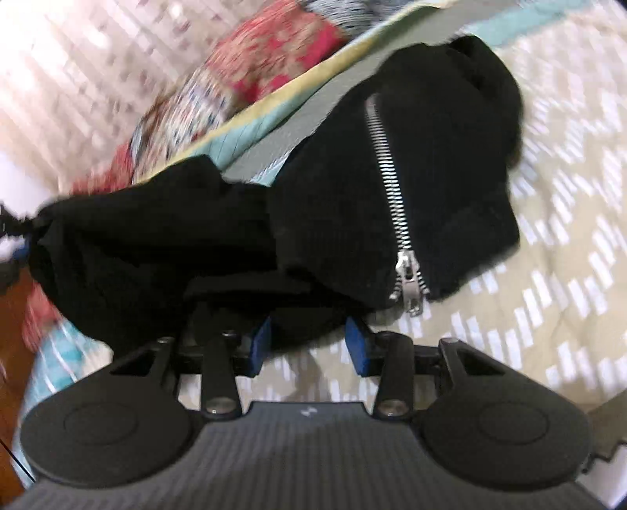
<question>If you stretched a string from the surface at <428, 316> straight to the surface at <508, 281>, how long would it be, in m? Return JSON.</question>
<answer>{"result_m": 0.04}</answer>
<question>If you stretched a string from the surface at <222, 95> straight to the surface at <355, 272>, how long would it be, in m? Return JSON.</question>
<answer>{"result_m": 0.52}</answer>
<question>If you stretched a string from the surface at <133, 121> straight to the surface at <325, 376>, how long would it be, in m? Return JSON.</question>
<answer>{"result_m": 1.37}</answer>
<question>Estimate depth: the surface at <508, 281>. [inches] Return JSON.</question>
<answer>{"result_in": 4}</answer>
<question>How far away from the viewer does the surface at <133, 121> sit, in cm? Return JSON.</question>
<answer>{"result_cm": 104}</answer>
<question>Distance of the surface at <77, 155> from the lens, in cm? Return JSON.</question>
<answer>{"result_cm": 107}</answer>
